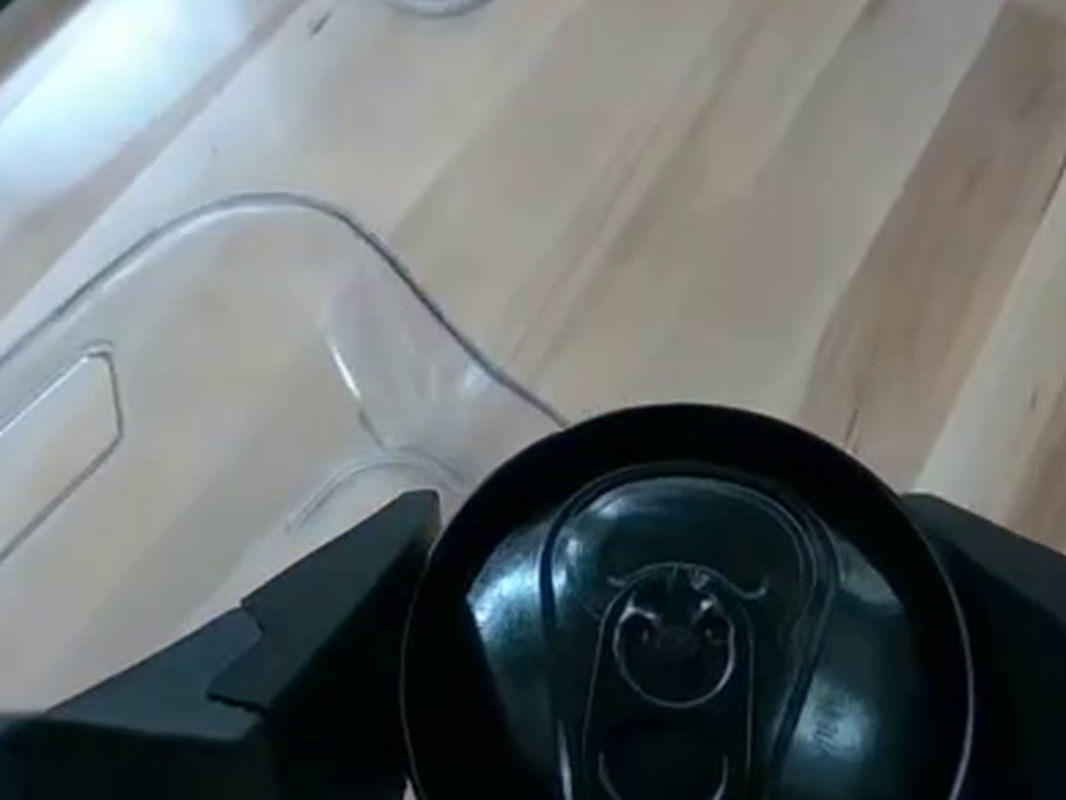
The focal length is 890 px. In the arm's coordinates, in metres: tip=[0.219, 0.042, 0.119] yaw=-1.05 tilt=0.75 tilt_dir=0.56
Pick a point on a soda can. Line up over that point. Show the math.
Soda can: at (679, 639)
Where the gripper would land: (684, 538)
Error right in the picture ≈ -0.003 m
Error up in the picture ≈ -0.015 m
Picture right, in the arm's axes = (cos(yaw), sin(yaw)) = (cos(-1.05), sin(-1.05)) = (0.498, -0.867)
Picture up, in the arm's axes = (-sin(yaw), cos(yaw)) = (0.867, 0.498)
Move = error right × picture right + error up × picture up = -0.003 × (0.498, -0.867) + (-0.015) × (0.867, 0.498) = (-0.014, -0.005) m
Target = tip + move = (0.219, 0.042) + (-0.014, -0.005) = (0.205, 0.037) m
Distance to move = √((-0.014)² + (-0.005)²) = 0.015 m
Lined up before the move (within 0.02 m)? 0.015 < 0.02, so yes
